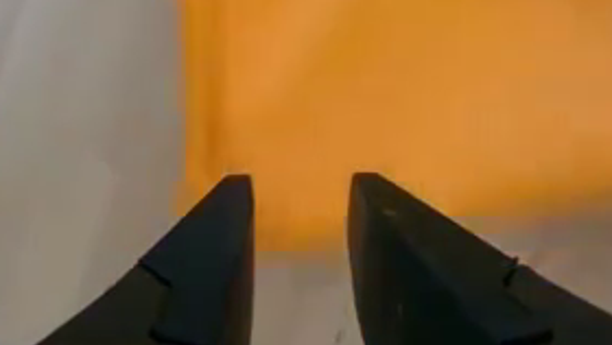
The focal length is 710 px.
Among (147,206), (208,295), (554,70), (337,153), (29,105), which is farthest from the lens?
(29,105)

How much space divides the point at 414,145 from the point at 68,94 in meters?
0.15

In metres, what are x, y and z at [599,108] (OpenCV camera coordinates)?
(0.074, -0.017, 0.187)

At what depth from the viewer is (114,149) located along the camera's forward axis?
276mm

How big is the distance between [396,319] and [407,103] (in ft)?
0.45

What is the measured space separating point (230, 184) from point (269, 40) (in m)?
0.14

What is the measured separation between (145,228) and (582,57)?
0.532 feet

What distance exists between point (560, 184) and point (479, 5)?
0.05 metres

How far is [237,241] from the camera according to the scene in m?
0.08

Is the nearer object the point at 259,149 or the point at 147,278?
the point at 147,278

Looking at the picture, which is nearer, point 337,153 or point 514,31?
point 514,31

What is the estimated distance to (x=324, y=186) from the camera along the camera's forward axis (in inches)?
8.93

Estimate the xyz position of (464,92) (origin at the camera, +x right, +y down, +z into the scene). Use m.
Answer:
(0.044, -0.023, 0.204)

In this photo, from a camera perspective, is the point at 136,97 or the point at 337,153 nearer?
the point at 337,153

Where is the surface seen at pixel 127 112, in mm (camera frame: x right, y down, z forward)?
(-70, -23, 272)

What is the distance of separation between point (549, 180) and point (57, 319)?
0.666ft

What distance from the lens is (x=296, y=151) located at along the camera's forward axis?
0.757ft

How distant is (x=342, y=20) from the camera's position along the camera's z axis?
21.9cm

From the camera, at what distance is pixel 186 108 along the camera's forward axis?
248mm

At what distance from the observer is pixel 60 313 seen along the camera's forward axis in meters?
0.29

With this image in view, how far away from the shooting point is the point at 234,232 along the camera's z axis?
0.08 m

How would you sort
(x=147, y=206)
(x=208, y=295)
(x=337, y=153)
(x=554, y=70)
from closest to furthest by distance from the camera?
(x=208, y=295)
(x=554, y=70)
(x=337, y=153)
(x=147, y=206)

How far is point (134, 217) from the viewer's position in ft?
0.89
